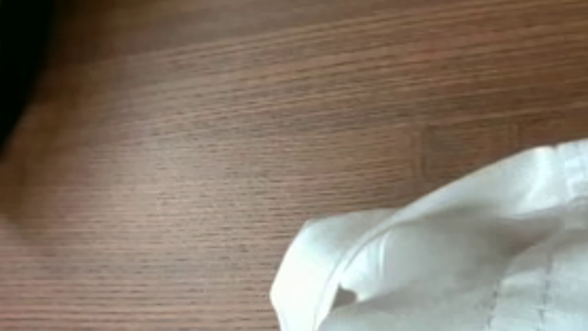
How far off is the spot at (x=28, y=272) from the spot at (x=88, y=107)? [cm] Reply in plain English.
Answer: Between the spot at (x=88, y=107) and the spot at (x=28, y=272), the distance is 7 cm.
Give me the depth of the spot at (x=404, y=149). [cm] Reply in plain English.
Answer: Seen from the camera, the spot at (x=404, y=149) lies at a depth of 26 cm.
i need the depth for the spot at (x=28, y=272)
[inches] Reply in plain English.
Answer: The camera is separated from the spot at (x=28, y=272) by 12 in.
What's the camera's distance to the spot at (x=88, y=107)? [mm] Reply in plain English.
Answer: The distance from the camera to the spot at (x=88, y=107) is 301 mm.
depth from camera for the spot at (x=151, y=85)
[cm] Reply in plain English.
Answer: The camera is separated from the spot at (x=151, y=85) by 29 cm.
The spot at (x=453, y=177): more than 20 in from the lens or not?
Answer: No
